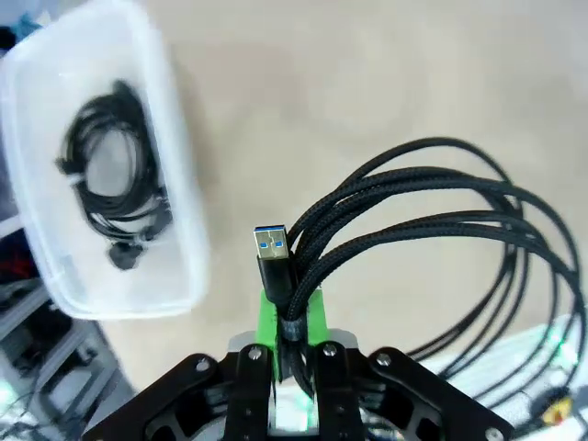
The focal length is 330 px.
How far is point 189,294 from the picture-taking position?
12.81 inches

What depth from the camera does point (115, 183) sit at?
0.392 metres

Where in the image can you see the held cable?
(432, 211)

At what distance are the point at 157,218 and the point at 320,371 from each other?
300 millimetres

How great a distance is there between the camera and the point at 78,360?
1.401 meters

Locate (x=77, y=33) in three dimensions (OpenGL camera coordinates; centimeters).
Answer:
(-23.2, 20.9, -26.2)

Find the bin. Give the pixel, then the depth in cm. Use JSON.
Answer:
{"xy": [179, 211], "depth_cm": 29.4}

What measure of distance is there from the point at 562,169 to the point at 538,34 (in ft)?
0.647

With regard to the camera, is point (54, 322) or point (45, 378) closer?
point (45, 378)

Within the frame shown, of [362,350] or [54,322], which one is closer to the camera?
[362,350]

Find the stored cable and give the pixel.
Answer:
[115,188]

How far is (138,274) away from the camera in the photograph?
1.443 ft

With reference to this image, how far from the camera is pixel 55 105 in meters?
0.342

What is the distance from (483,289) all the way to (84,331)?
5.555 ft

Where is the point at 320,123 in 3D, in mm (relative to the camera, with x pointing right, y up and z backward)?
(32, 119, -371)

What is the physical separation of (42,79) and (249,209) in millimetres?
331

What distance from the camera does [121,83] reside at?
0.309 m

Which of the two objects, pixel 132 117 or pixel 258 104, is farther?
pixel 258 104

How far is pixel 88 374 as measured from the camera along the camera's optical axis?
1415 millimetres

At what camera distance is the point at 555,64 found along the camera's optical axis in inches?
12.59
